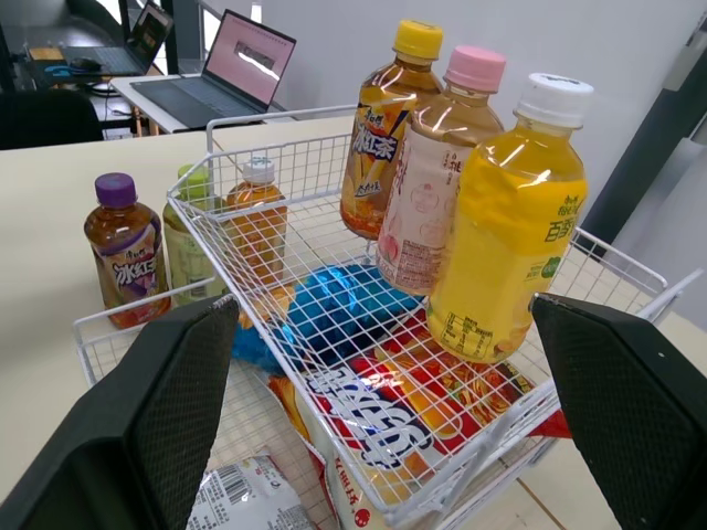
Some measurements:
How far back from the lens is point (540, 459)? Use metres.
Roughly 0.38 metres.

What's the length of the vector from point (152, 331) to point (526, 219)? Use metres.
Roughly 0.18 metres.

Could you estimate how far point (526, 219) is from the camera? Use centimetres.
Roughly 20 centimetres.

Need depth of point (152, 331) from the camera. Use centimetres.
Roughly 7 centimetres.

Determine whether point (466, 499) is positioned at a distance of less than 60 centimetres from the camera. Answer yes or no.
Yes.

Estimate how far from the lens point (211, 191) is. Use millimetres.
Roughly 341 millimetres.

